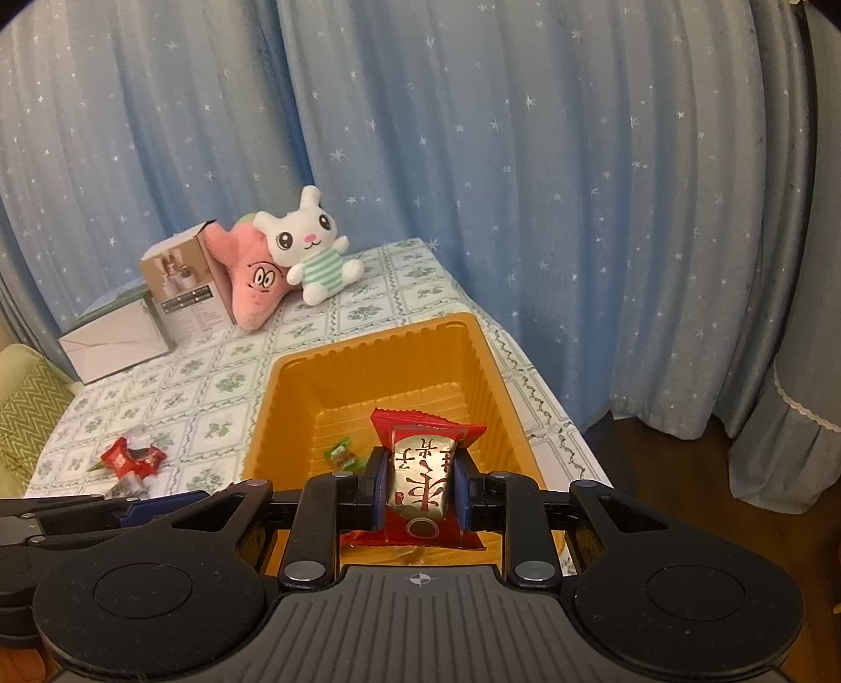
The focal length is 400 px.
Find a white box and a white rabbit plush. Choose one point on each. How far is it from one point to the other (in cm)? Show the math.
White box: pixel (116, 342), depth: about 59.0 cm
White rabbit plush: pixel (316, 247), depth: about 59.0 cm
Gap across the image: about 43.9 cm
Depth gap = 59.0 - 59.0 = 0.0 cm
Straight-line distance = sqrt(gap across the image^2 + depth gap^2) = sqrt(43.9^2 + 0.0^2) = 43.9 cm
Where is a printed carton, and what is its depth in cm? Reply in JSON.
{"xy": [184, 284], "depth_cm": 58.9}
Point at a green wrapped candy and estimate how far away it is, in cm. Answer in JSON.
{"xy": [345, 455], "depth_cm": 33.8}
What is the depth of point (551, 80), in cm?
58.5
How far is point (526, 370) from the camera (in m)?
0.400
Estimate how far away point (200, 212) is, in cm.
79.9
